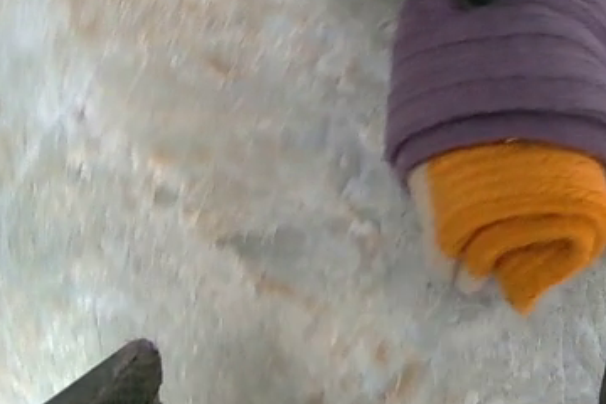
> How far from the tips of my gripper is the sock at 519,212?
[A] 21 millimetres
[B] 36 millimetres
B
